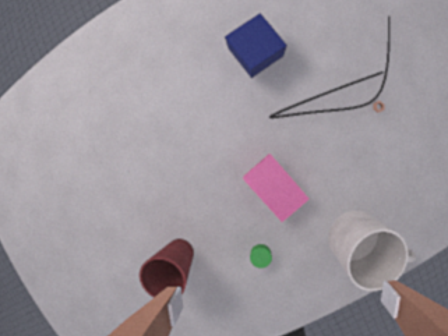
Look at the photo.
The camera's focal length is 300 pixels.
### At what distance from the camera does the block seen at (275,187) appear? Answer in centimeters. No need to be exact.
42 cm.

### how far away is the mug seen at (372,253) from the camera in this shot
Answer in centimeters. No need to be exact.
44 cm.

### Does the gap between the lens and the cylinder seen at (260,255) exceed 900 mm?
No.

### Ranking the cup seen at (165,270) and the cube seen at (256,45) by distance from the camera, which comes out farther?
The cup.

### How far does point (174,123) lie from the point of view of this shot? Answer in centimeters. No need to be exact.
46 cm.

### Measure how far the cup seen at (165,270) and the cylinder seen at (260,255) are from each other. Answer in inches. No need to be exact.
6 in.

